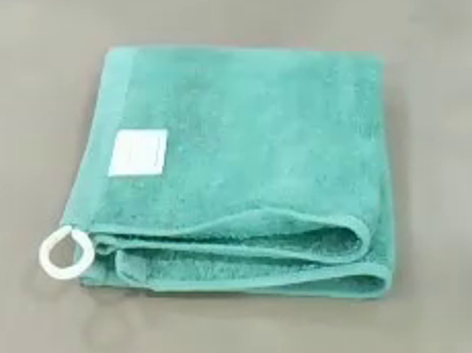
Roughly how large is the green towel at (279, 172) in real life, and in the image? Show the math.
True span: about 18.2 cm
Endpoints: (80, 167), (390, 176)
Apparent span = sqrt((390 - 80)^2 + (176 - 167)^2) = 310 px
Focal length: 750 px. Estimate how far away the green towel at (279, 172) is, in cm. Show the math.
Distance from the camera = focal length * true span / apparent span = 750 * 18.2 / 310 = 44.0 cm
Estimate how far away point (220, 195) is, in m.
0.419
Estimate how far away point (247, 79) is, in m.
0.477
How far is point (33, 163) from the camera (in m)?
0.446
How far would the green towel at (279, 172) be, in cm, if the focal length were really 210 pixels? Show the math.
Distance from the camera = focal length * true span / apparent span = 210 * 18.2 / 310 = 12.3 cm
